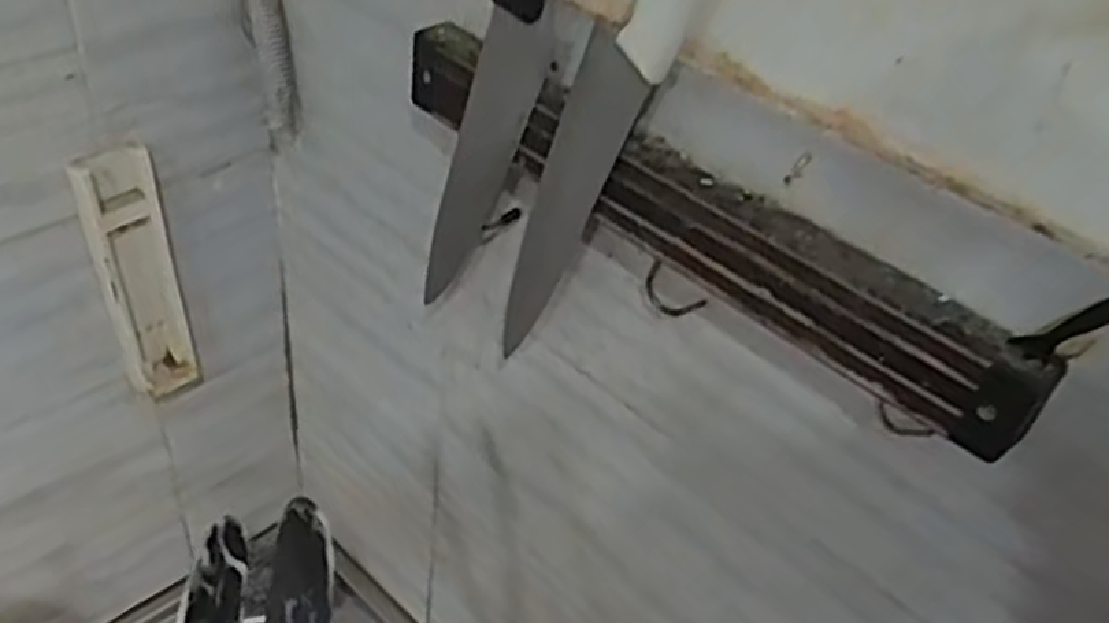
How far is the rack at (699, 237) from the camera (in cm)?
43.2
